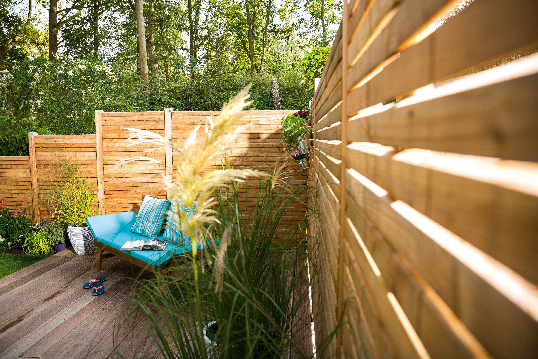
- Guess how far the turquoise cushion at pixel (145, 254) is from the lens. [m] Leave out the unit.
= 4.18
